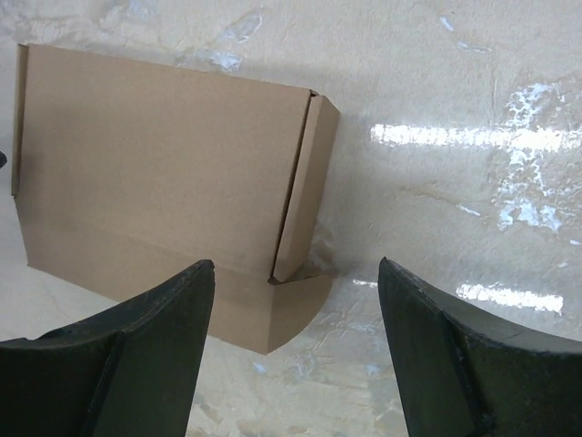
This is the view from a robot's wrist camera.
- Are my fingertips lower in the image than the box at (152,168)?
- Yes.
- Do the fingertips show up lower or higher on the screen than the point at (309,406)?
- Higher.
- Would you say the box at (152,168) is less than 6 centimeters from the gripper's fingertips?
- No.
